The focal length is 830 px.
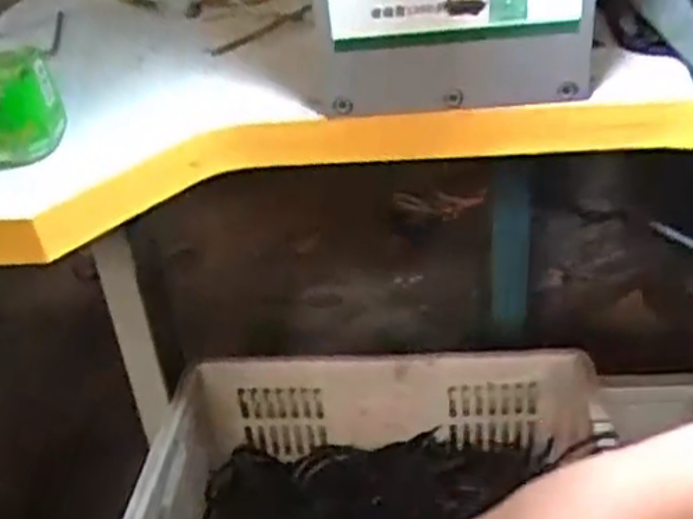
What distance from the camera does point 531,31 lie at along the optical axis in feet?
1.905

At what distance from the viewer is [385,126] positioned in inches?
24.72

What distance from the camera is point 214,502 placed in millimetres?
1090

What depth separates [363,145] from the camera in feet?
2.127

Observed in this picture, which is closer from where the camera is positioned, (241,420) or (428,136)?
(428,136)

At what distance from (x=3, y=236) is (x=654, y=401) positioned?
81.5 cm

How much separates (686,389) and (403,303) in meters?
0.781

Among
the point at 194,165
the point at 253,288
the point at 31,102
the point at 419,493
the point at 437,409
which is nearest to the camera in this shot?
the point at 31,102

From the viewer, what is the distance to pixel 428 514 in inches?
38.69

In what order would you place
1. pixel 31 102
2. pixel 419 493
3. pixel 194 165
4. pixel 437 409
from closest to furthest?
pixel 31 102
pixel 194 165
pixel 419 493
pixel 437 409

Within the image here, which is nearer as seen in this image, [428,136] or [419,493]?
[428,136]

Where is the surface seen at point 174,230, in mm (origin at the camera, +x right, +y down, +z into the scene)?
(-291, -48, 1421)

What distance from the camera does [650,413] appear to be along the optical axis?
1052 millimetres

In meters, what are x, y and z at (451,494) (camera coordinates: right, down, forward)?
(0.123, 0.277, 0.969)

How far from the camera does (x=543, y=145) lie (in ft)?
2.058

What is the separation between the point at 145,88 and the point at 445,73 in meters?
0.304

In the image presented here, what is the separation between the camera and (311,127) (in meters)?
0.651

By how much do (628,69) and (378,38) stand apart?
204 mm

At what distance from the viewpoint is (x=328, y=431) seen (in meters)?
1.149

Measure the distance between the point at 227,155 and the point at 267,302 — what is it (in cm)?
92.9

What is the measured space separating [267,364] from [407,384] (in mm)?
189

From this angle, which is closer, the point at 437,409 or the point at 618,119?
the point at 618,119

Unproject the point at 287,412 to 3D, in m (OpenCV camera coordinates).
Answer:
(-0.080, 0.210, 1.136)
